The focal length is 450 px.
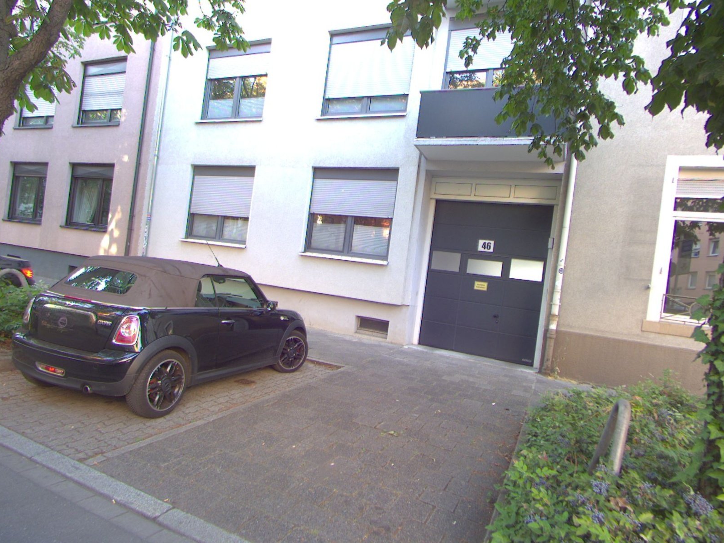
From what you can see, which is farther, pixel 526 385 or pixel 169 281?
pixel 526 385

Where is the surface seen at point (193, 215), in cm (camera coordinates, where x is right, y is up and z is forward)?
(-444, 141, 1182)

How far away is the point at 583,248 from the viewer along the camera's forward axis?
7.81 metres

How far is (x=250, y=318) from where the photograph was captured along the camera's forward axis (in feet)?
17.7

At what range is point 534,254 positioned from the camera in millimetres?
8735

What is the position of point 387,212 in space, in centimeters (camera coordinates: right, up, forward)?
(54, 118, 941)

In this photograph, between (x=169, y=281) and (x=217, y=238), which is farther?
(x=217, y=238)

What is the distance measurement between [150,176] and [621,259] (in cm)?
1147

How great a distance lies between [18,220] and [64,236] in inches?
116

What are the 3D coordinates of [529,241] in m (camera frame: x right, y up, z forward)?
(3.29, 0.55, 8.77)

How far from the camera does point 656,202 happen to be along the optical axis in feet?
24.3

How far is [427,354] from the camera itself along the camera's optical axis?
858 centimetres

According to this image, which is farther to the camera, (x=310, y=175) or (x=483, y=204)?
(x=310, y=175)

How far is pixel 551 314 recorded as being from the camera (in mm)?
7954

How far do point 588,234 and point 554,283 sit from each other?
3.23ft

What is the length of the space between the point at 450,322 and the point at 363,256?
89.9 inches

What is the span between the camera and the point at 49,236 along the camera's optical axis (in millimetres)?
14100

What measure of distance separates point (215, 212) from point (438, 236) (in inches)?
226

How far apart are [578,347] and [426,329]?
9.81ft

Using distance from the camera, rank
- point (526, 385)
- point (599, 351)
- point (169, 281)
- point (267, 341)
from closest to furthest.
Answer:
point (169, 281)
point (267, 341)
point (526, 385)
point (599, 351)

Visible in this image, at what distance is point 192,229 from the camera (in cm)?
1181

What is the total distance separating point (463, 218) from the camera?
9.33m

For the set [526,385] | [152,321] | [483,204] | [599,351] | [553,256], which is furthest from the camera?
[483,204]
